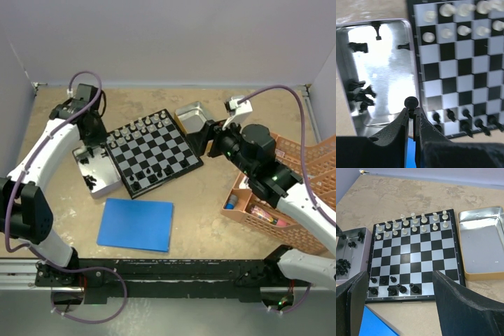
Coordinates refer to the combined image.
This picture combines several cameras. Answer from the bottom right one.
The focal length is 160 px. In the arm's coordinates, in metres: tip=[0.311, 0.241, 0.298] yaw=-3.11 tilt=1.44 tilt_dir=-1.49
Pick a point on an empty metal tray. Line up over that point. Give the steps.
Empty metal tray: at (488, 275)
Spot straight below the gripper: (439, 320)
Gap right in the image ≈ 0.124 m
Gap up in the image ≈ 0.084 m
Image right, in the arm's axes = (cos(yaw), sin(yaw)) = (cos(-3.11), sin(-3.11)) = (-1.000, -0.032)
Image up, in the arm's axes = (-sin(yaw), cos(yaw)) = (0.032, -1.000)
Move = gap right × image right + gap up × image up = 0.124 × (-1.000, -0.032) + 0.084 × (0.032, -1.000) = (-0.121, -0.088) m
New position = tip + move = (0.311, 0.241) + (-0.121, -0.088) = (0.190, 0.153) m
Distance to move = √((-0.121)² + (-0.088)²) = 0.150 m
Lined up before the move (within 0.02 m)? 0.150 ≥ 0.02, so no
